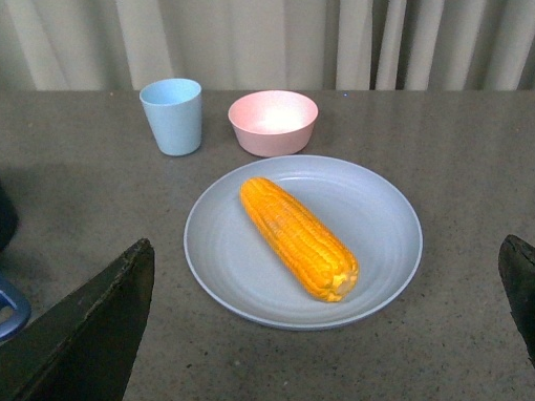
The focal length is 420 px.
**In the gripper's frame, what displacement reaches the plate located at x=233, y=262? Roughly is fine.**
Left: 2 in / down: 9 in / forward: 8 in

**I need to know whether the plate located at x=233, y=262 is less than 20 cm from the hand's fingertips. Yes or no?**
No

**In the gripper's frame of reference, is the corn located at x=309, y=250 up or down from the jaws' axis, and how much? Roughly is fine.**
Down: 7 in

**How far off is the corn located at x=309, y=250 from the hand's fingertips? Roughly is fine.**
Roughly 10 in

